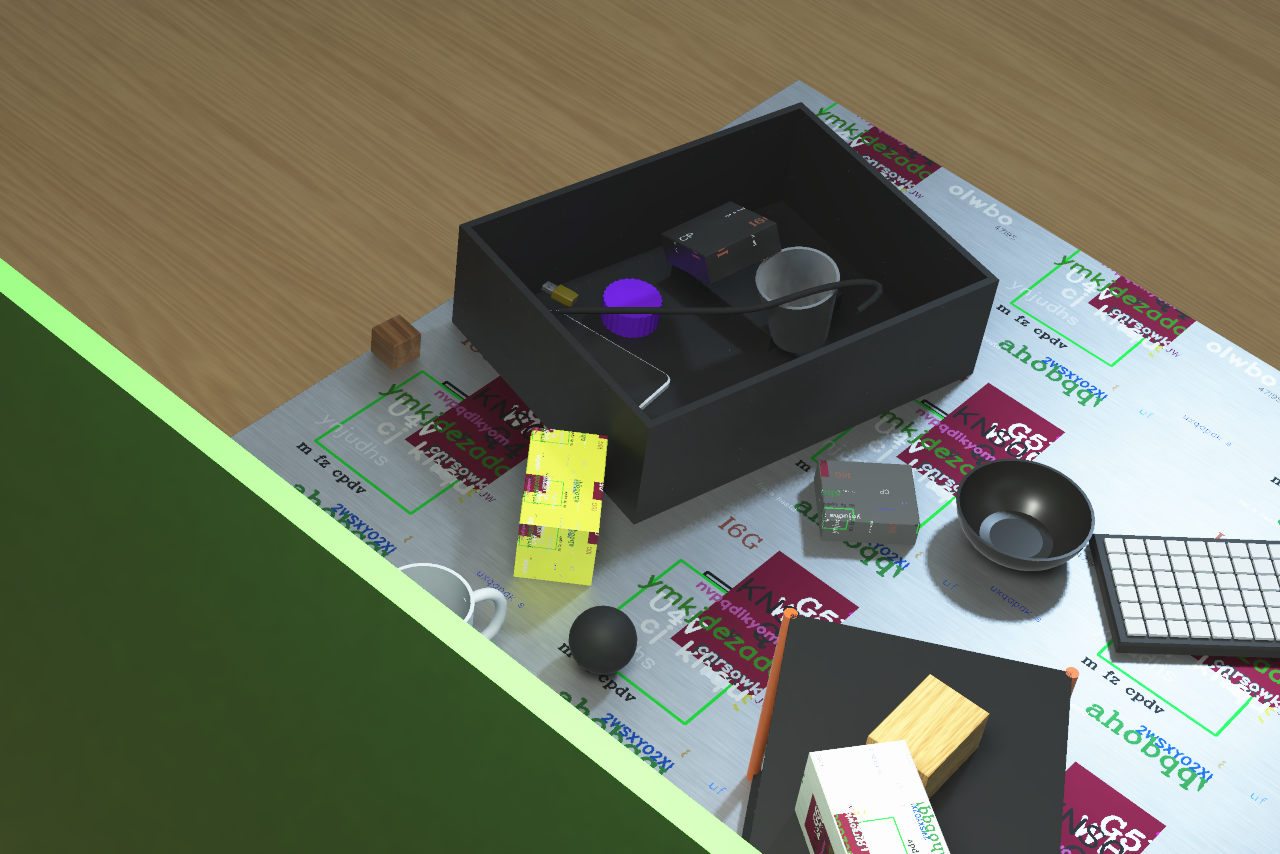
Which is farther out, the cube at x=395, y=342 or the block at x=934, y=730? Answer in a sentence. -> Comparing the cube at x=395, y=342 with the block at x=934, y=730, the object at greater depth is the cube.
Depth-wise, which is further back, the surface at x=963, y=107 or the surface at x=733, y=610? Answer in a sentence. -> Out of the surface at x=963, y=107 and the surface at x=733, y=610, the one further from the camera is the surface at x=963, y=107.
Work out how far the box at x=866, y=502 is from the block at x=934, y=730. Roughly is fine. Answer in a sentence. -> The estimated distance from the block at x=934, y=730 to the box at x=866, y=502 is 0.5 m.
